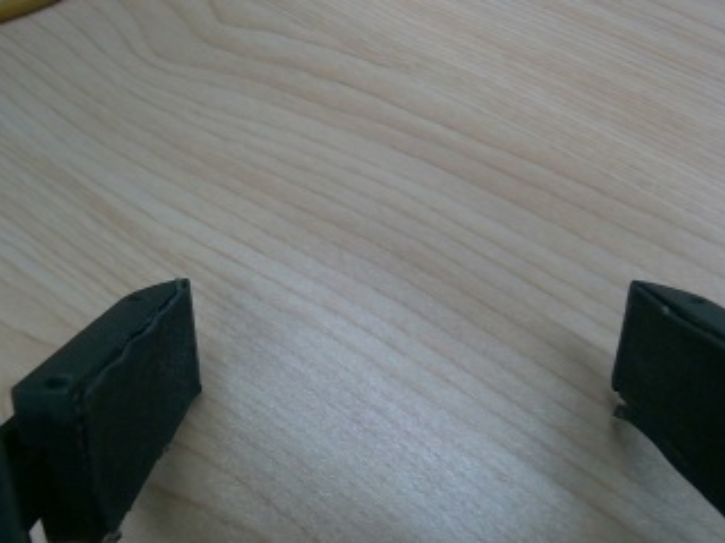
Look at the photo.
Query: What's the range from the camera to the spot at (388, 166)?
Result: 13.3 centimetres
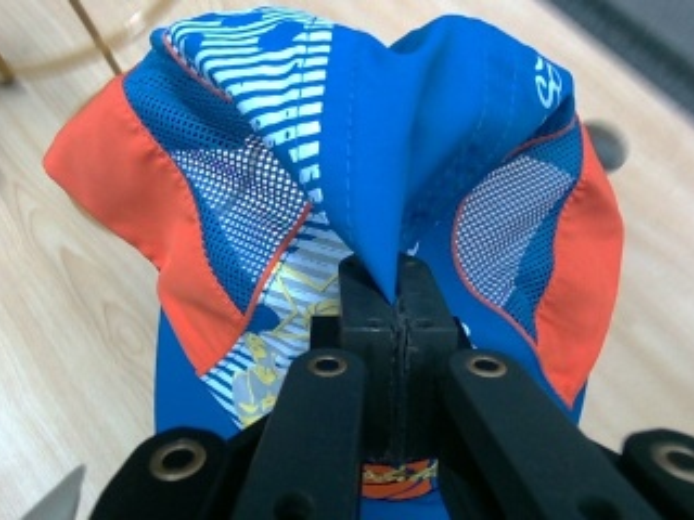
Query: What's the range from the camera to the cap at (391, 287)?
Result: 9.2 centimetres
